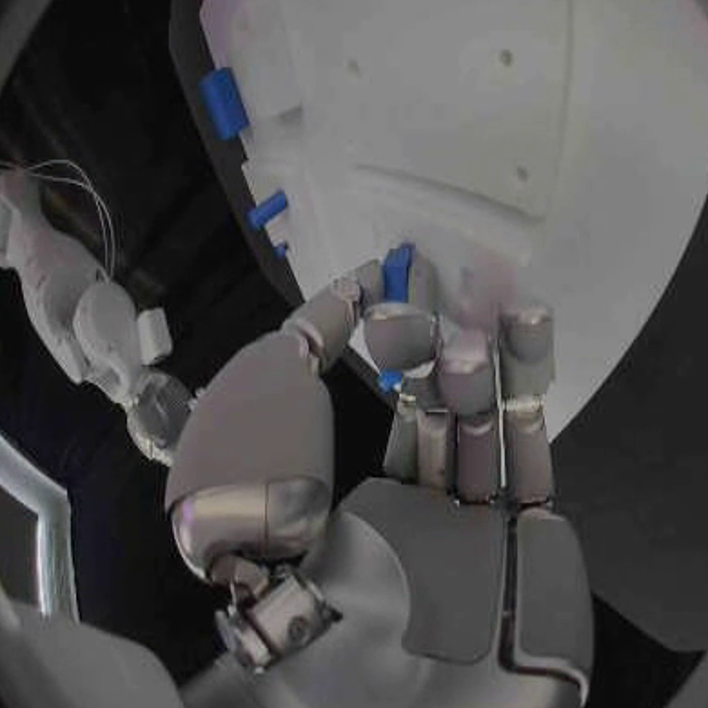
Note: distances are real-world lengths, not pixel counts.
Operator: What's the length of the vector from the point at (567, 336) to the point at (569, 213)? Round it.
Robot: 5 centimetres.
Operator: Work out how far the point at (567, 336) is from the camera's viewpoint. Round it.
Robot: 9 centimetres.
Operator: Tell me: the point at (545, 187) or the point at (380, 146), which is nearer the camera?
Robot: The point at (545, 187).
Operator: What is the distance between the camera and the point at (425, 209)? Round it.
Robot: 11 centimetres.
Operator: Tell me the distance between the camera and the point at (569, 213). Round it.
Robot: 6 centimetres.
Operator: Please tell me the depth of the point at (463, 175) as seen from the camera. Round it.
Robot: 8 centimetres.
Operator: What distance separates the point at (398, 68) from the camera? Round it.
Robot: 7 centimetres.
